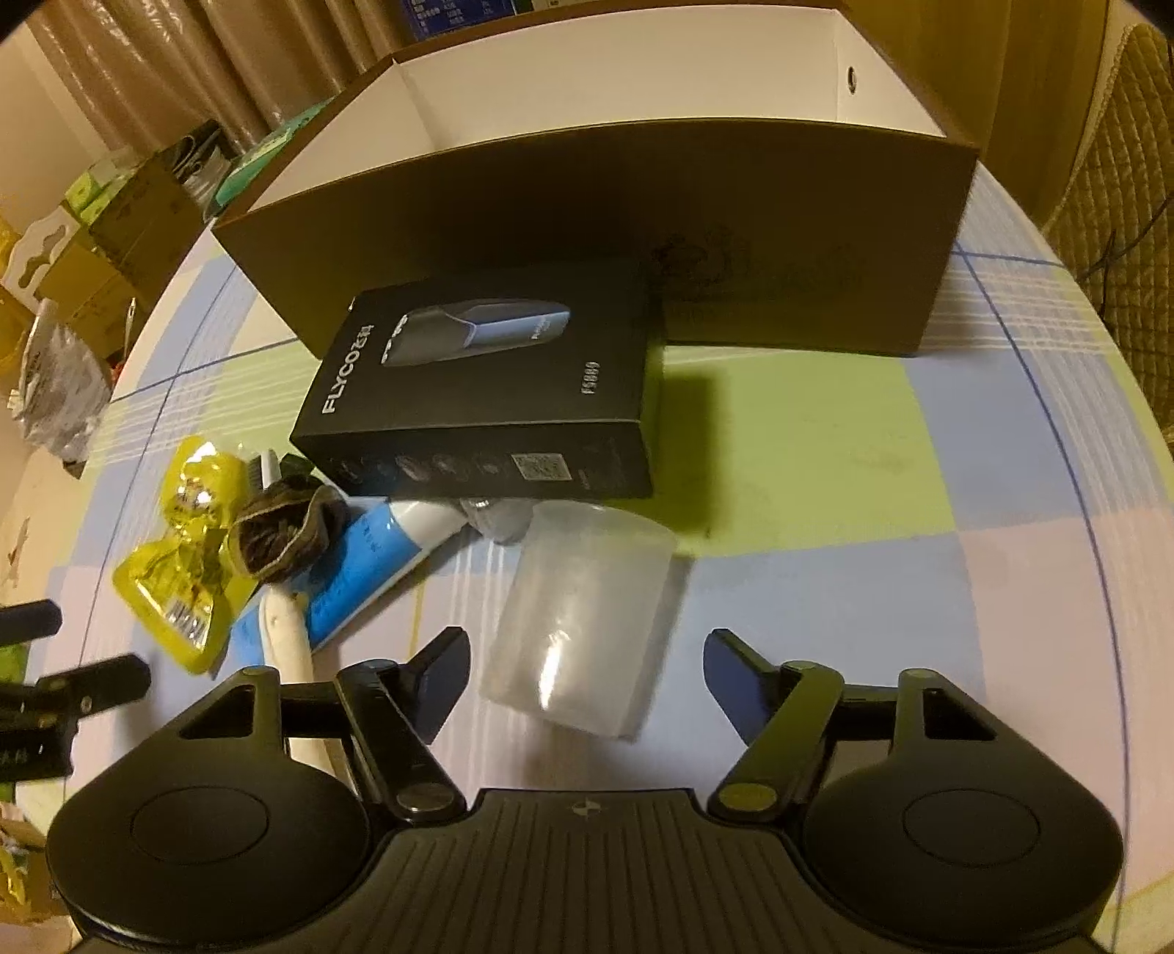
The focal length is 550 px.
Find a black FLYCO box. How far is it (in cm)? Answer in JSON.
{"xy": [485, 397], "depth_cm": 16.8}
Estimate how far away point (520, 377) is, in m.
0.168
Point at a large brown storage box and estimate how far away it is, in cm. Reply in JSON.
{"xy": [624, 213], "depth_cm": 18.8}
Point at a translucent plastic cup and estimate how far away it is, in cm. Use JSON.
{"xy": [588, 624], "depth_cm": 19.3}
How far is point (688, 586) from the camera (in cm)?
20.4
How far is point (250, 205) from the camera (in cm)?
22.9
